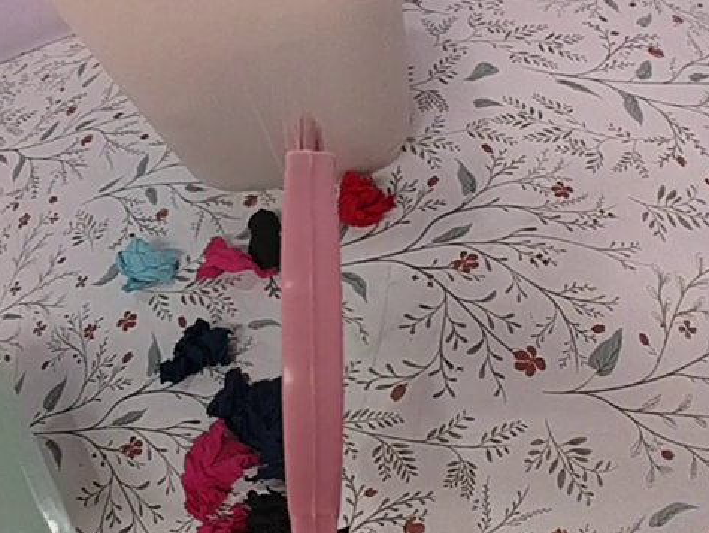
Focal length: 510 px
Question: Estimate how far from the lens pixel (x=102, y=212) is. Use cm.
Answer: about 40.6cm

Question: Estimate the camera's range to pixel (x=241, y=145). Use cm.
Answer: about 32.1cm

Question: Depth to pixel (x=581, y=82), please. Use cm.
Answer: about 37.9cm

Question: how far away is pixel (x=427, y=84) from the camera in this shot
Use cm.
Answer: about 40.4cm

